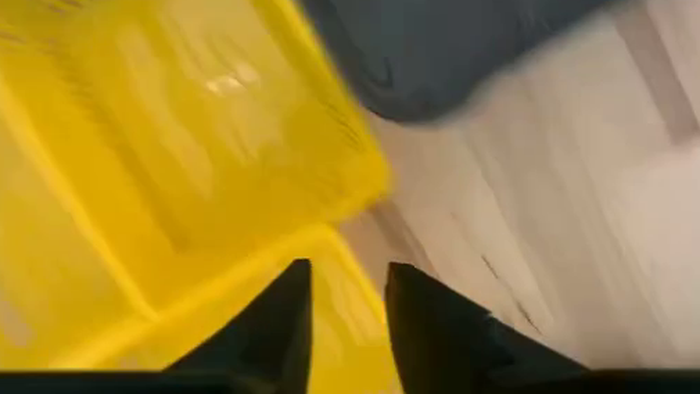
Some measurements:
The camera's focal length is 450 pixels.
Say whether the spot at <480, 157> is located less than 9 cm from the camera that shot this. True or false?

false

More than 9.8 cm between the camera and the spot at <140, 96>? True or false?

true

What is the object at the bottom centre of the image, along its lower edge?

A black two-fingered gripper.

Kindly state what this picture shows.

The picture shows a blurred close view of yellow plastic containers and part of a dark grey object on a light wooden surface, with black gripper fingers in the foreground.

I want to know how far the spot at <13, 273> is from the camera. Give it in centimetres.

around 22.9 cm

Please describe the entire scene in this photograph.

Bright yellow plastic bins or trays occupy the left side of the view, resting on a light wood-grain surface. A dark grey object with a rounded corner is partly visible at the top, and the black fingers of a gripper extend into view from the bottom edge. The image is somewhat blurred.

